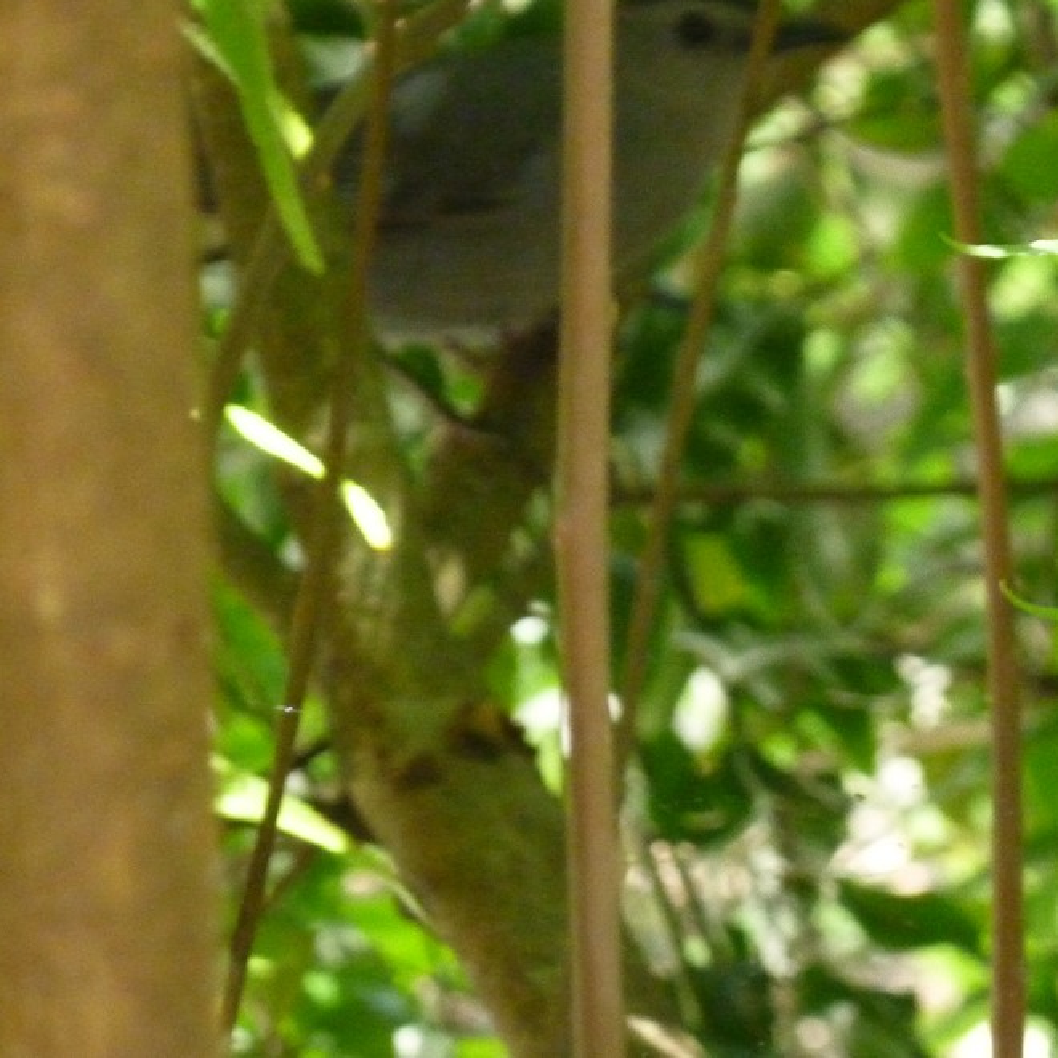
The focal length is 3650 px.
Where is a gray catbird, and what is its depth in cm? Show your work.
Location: (510, 157)
Edges: (369, 281), (818, 23)
Span in the image = √((818 - 369)² + (281 - 23)²) = 518 px
True span ≈ 11.5 cm
Depth = focal length × true span / span in the image = 3650 × 11.5 / 518 = 81.0 cm
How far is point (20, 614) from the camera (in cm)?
26.5
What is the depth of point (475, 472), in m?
0.55
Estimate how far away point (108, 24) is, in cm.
26.8
